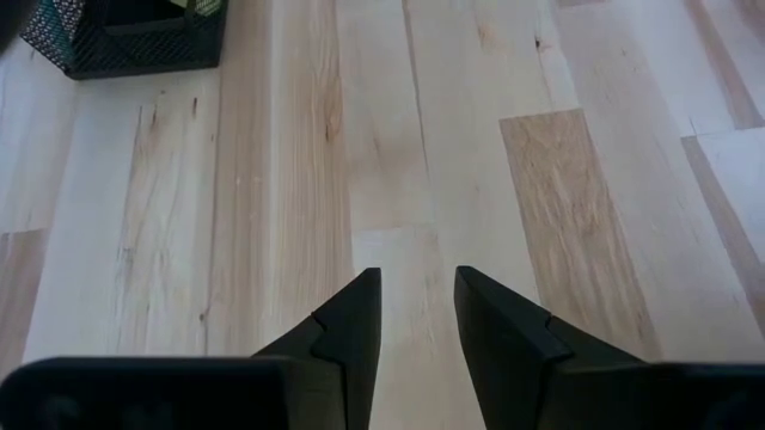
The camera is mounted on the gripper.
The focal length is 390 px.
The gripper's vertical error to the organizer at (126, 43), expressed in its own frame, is 3.0 inches up.
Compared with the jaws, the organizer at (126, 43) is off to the left.
